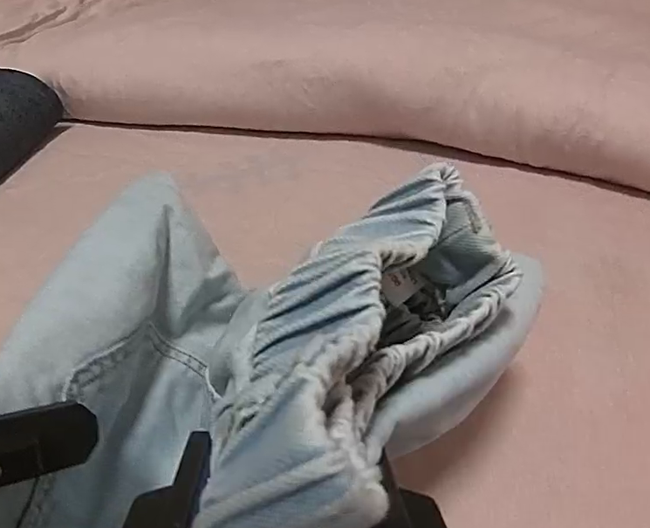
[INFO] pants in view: True
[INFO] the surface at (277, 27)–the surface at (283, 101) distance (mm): 86
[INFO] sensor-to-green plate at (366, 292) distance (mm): Not in this picture
